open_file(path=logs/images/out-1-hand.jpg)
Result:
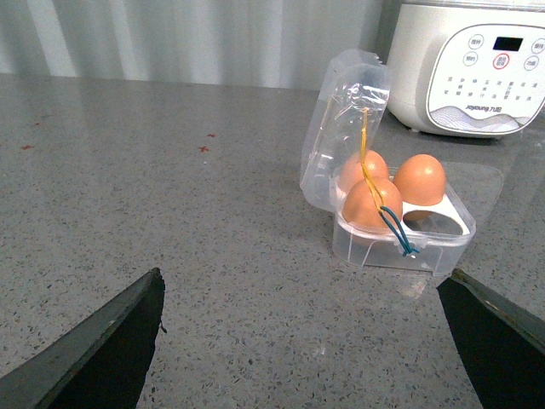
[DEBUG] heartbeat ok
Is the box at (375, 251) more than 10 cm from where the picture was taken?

yes

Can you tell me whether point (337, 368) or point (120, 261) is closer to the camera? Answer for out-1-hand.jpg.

point (337, 368)

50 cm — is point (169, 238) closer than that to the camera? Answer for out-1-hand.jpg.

yes

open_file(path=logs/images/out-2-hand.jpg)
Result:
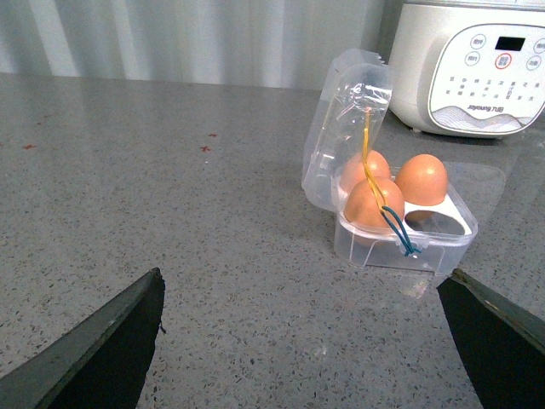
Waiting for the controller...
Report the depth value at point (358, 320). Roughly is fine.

21 cm

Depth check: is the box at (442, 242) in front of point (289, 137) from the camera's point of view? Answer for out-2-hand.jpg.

yes

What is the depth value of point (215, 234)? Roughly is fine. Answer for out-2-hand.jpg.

27 cm

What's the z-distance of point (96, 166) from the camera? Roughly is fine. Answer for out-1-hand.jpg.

36 cm

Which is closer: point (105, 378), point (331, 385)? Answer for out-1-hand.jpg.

point (105, 378)

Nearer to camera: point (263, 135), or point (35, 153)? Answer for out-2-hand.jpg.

point (35, 153)

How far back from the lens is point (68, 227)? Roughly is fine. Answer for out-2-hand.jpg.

27 cm

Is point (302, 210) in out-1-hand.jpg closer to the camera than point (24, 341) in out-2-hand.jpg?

no

